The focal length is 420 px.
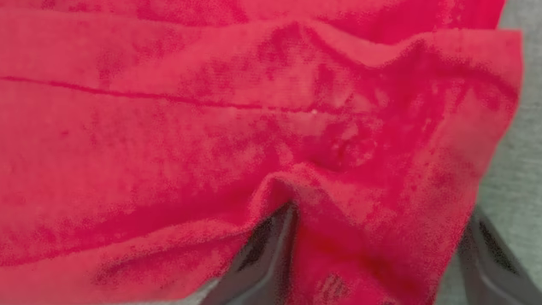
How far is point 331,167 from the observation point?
93mm

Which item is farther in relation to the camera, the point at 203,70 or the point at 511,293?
the point at 203,70

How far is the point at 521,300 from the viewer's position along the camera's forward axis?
6.6 centimetres

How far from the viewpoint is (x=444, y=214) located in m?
0.081

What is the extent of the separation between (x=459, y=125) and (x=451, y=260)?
0.102 feet

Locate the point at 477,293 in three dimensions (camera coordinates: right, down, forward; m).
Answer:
(0.040, 0.028, 0.075)

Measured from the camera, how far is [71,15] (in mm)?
108

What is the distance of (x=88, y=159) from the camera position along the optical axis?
104 millimetres

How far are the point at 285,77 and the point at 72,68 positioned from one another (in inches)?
1.89

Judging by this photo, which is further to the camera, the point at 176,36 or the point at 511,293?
the point at 176,36

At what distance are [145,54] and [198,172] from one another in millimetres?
29

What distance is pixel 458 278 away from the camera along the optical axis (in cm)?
8.7

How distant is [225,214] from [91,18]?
5.3 cm

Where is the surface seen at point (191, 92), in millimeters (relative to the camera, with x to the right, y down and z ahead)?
(-17, -13, 100)

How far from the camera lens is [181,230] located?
0.325 ft

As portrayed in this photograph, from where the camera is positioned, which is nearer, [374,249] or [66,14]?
[374,249]

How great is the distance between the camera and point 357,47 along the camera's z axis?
0.091 metres

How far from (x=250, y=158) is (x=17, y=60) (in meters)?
0.057

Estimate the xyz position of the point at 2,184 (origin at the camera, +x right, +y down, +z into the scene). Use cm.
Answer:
(-5.9, 0.8, 10.8)

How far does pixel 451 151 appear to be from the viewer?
8.1 centimetres

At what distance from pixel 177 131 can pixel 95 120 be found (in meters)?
0.019
